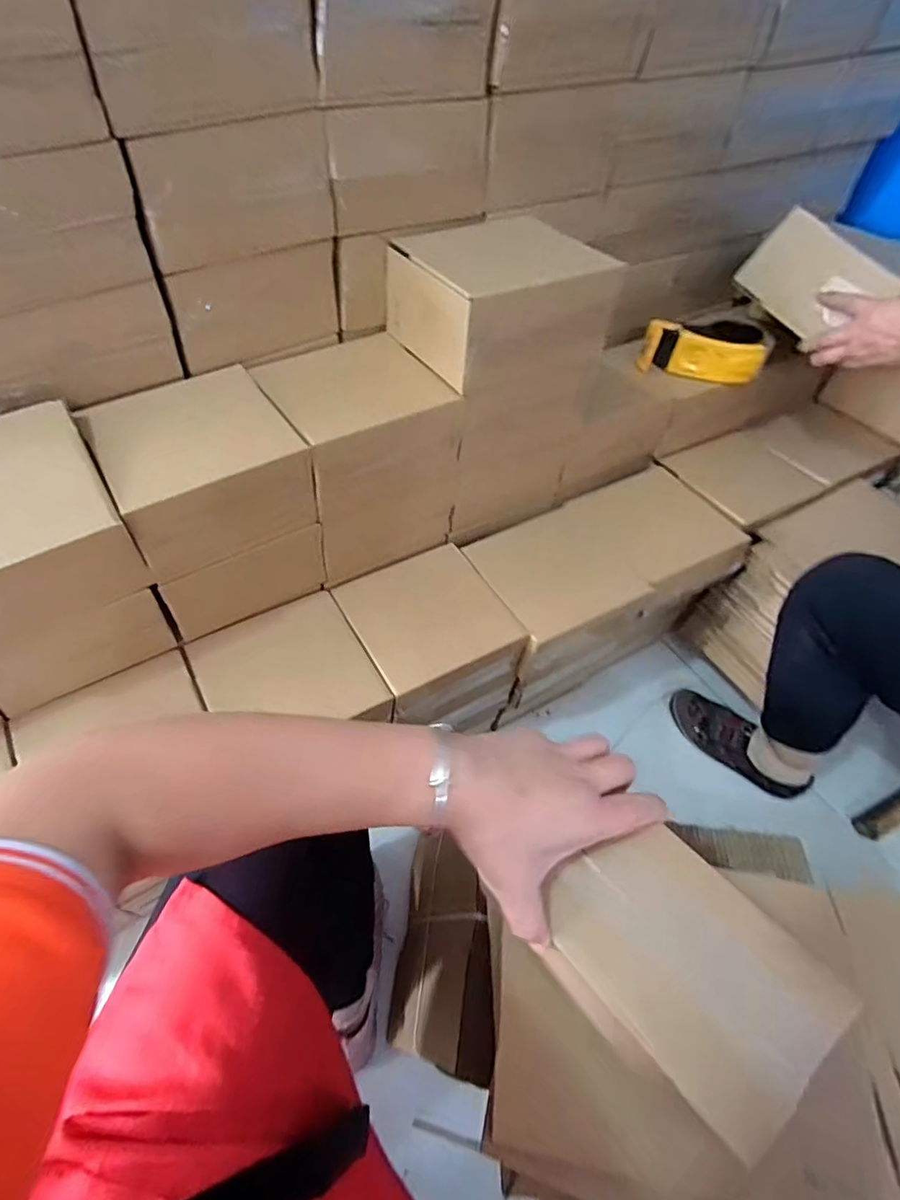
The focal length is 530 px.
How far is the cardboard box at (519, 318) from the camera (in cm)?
64.2
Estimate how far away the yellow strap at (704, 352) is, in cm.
84.1
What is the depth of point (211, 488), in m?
0.56
